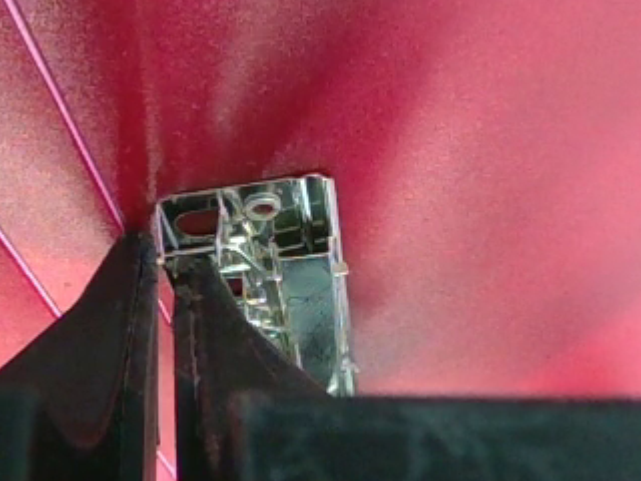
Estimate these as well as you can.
The depth at the clip seen at (x=275, y=277) is 146 millimeters.
The Euclidean distance from the spot at pixel (x=423, y=47) to the clip seen at (x=275, y=277) measures 48 millimeters.
The photo places the spot at pixel (x=429, y=213) at a depth of 155 millimeters.
Of the spot at pixel (x=625, y=241) and the spot at pixel (x=423, y=47), the one in front from the camera's view is the spot at pixel (x=423, y=47).
The spot at pixel (x=117, y=125) is at a depth of 114 millimeters.
Between the spot at pixel (x=17, y=65) and the spot at pixel (x=475, y=183), the nearer to the camera turns out to be the spot at pixel (x=17, y=65).
The actual distance between the spot at pixel (x=117, y=125) and the spot at pixel (x=429, y=213) is close to 62 millimeters.
The camera sees the spot at pixel (x=553, y=329) at a depth of 216 millimeters.
